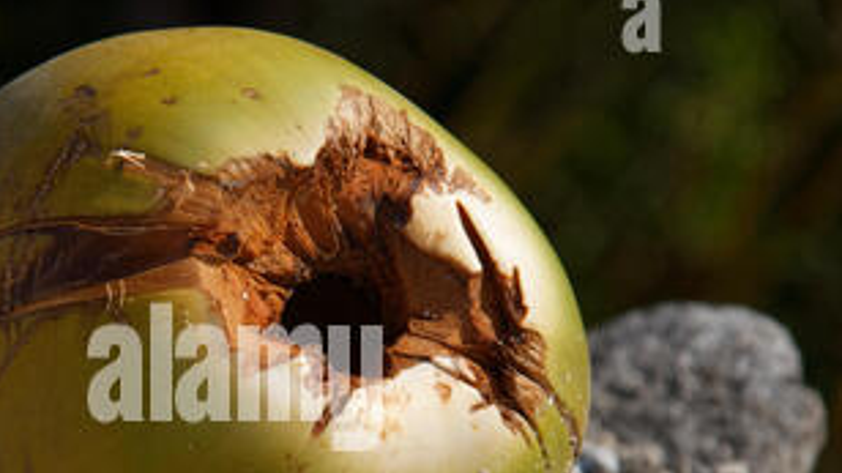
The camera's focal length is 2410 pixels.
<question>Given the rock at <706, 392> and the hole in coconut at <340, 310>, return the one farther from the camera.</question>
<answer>The rock is the farther one.</answer>
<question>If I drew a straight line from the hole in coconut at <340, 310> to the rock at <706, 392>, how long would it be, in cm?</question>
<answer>Roughly 31.1 cm.</answer>
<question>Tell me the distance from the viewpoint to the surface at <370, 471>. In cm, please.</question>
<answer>Close to 48.5 cm.</answer>
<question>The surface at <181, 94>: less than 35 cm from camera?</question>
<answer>No.</answer>
